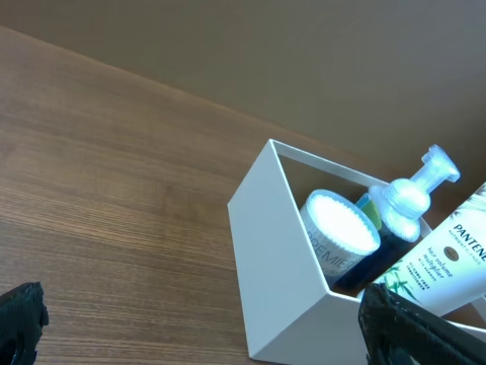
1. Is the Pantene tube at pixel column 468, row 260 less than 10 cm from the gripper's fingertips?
no
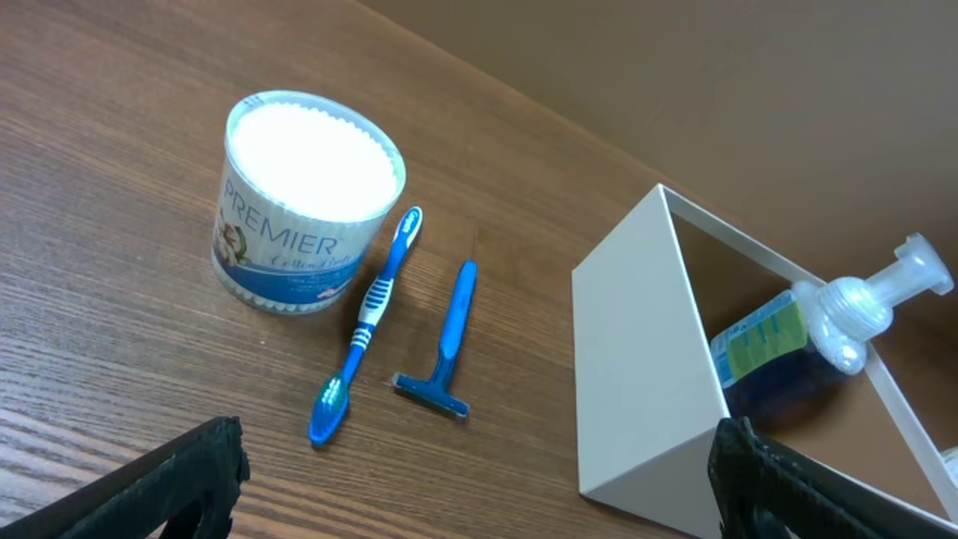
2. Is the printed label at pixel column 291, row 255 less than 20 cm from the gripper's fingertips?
yes
